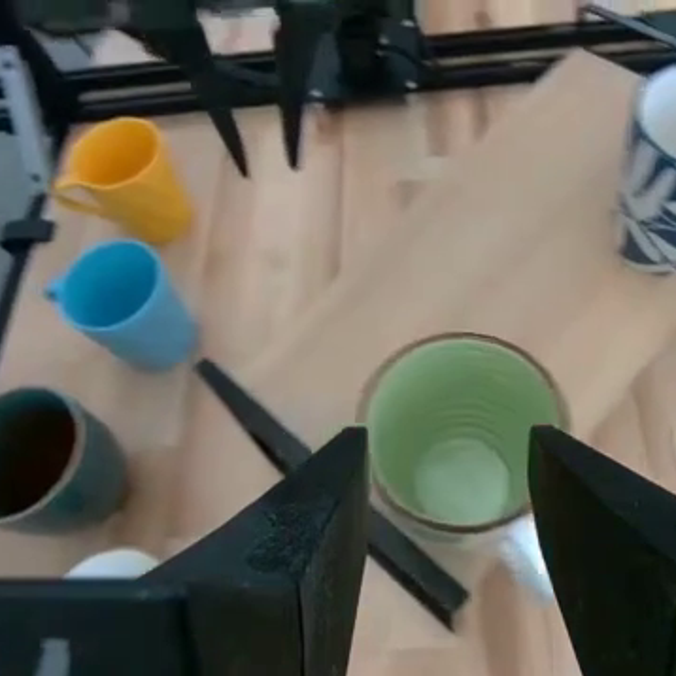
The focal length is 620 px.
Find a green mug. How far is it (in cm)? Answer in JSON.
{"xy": [34, 461], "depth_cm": 49.5}
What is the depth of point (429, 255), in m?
0.43
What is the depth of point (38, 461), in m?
0.50
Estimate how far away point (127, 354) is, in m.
0.53
